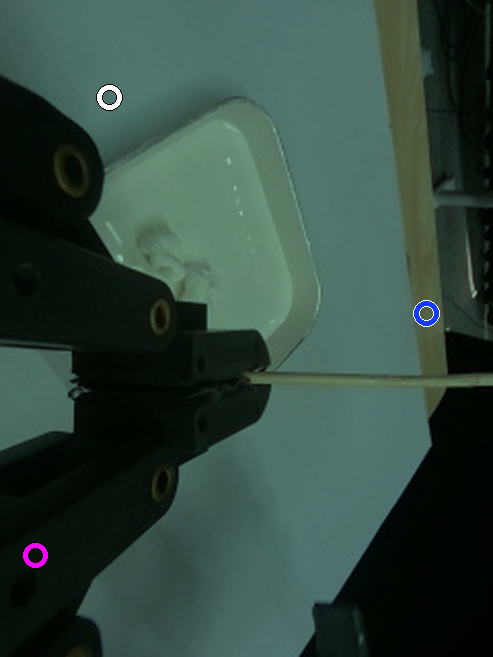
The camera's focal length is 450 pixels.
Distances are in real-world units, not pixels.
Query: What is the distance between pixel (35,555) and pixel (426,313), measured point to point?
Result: 512 mm
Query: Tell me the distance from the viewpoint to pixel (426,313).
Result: 505 mm
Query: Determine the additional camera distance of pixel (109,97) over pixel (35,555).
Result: 144 mm
